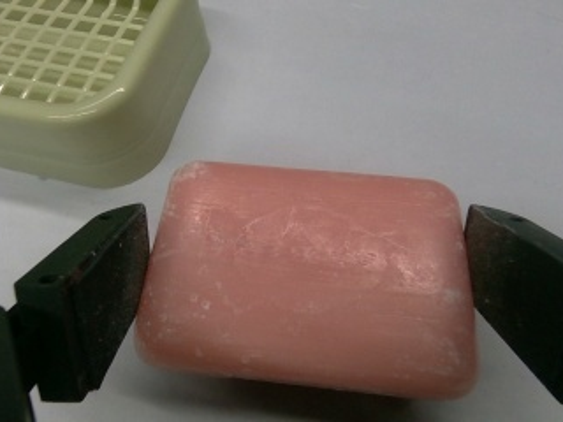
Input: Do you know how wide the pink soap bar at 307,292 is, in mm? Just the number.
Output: 46
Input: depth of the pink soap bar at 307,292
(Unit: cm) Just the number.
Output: 8
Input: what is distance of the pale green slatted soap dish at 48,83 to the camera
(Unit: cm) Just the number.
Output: 13
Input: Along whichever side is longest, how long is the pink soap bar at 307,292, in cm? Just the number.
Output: 7
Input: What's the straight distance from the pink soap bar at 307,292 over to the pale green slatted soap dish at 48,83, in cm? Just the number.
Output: 12
